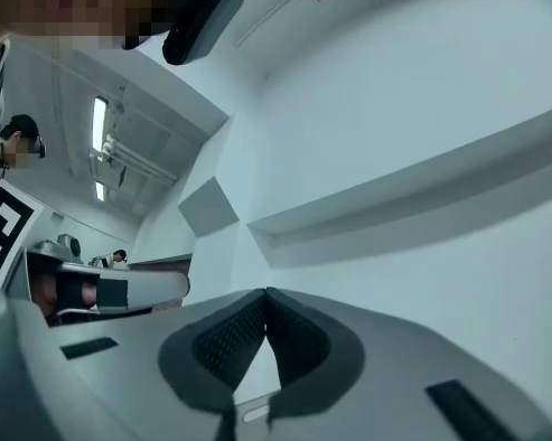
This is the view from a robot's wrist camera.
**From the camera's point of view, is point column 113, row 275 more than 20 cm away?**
No.

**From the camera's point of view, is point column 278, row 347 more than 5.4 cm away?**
Yes.

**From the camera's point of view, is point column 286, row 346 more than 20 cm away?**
No.

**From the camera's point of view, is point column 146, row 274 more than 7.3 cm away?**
Yes.

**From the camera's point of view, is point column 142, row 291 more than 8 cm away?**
Yes.

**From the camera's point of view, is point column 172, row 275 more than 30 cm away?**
No.

